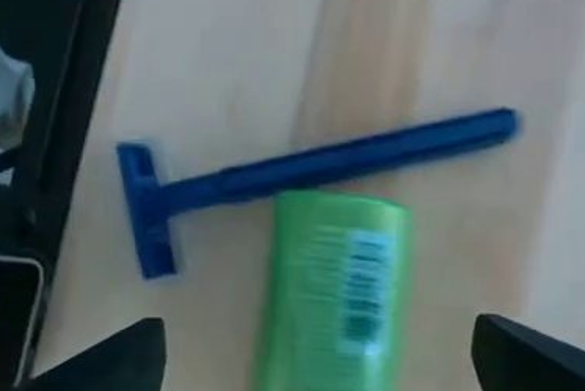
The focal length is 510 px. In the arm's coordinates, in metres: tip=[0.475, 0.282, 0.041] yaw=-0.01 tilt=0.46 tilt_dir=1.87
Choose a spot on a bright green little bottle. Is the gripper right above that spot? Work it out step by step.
Bright green little bottle: pixel (330, 355)
Going straight down, the gripper lands at: (334, 344)
Offset right in the image ≈ -0.001 m
Offset up in the image ≈ -0.003 m
Image right, in the arm's axes = (cos(yaw), sin(yaw)) = (cos(-0.01), sin(-0.01)) = (1.000, -0.010)
Image up, in the arm's axes = (-sin(yaw), cos(yaw)) = (0.010, 1.000)
Move = offset right × image right + offset up × image up = -0.001 × (1.000, -0.010) + (-0.003) × (0.010, 1.000) = (-0.001, -0.003) m
Goal = tip + move = (0.475, 0.282) + (-0.001, -0.003) = (0.474, 0.279) m
Distance to move = √((-0.001)² + (-0.003)²) = 0.003 m
Lined up (within 0.02 m)? 0.003 < 0.02, so yes
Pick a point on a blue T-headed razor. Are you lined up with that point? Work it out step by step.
Blue T-headed razor: pixel (301, 170)
Going straight down, the gripper lands at: (334, 344)
Offset right in the image ≈ -0.009 m
Offset up in the image ≈ 0.046 m
Image right, in the arm's axes = (cos(yaw), sin(yaw)) = (cos(-0.01), sin(-0.01)) = (1.000, -0.010)
Image up, in the arm's axes = (-sin(yaw), cos(yaw)) = (0.010, 1.000)
Move = offset right × image right + offset up × image up = -0.009 × (1.000, -0.010) + 0.046 × (0.010, 1.000) = (-0.009, 0.046) m
Goal = tip + move = (0.475, 0.282) + (-0.009, 0.046) = (0.466, 0.328) m
Distance to move = √((-0.009)² + 0.046²) = 0.047 m
Lined up (within 0.02 m)? 0.047 ≥ 0.02, so no
